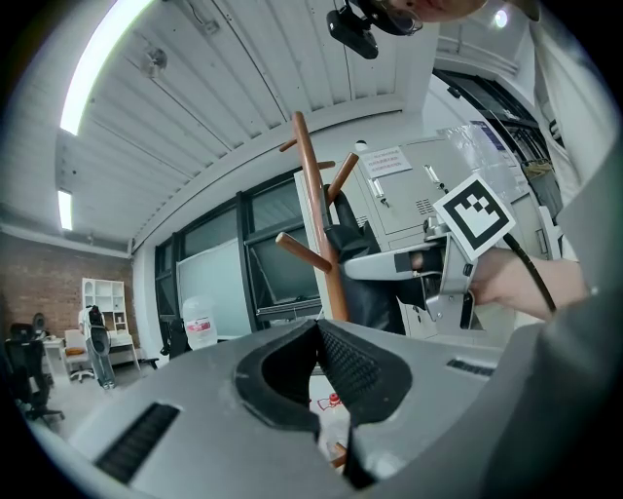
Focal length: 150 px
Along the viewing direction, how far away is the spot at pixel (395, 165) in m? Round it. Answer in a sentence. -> It's 0.6 m away.
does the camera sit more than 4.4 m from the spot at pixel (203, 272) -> No.
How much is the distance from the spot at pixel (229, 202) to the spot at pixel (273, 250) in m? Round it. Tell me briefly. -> Approximately 1.0 m.
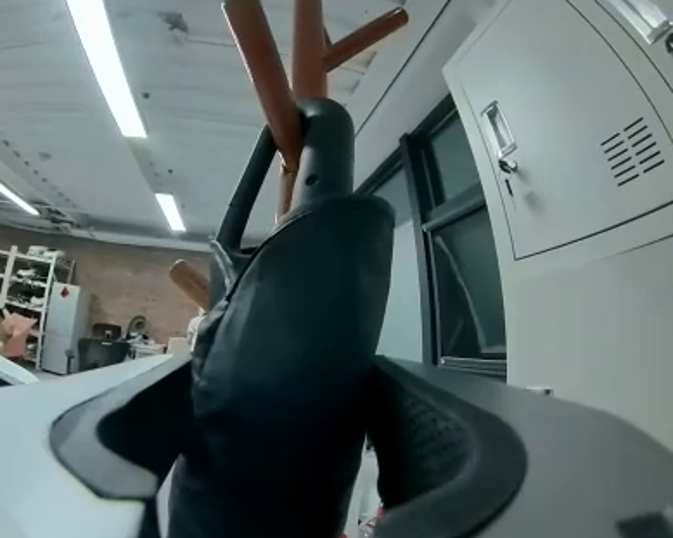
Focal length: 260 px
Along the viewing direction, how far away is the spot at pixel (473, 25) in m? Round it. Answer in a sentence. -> It's 0.9 m away.
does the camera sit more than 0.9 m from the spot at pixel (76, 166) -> Yes.
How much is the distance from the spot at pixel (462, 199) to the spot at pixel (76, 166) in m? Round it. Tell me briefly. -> Approximately 3.8 m.
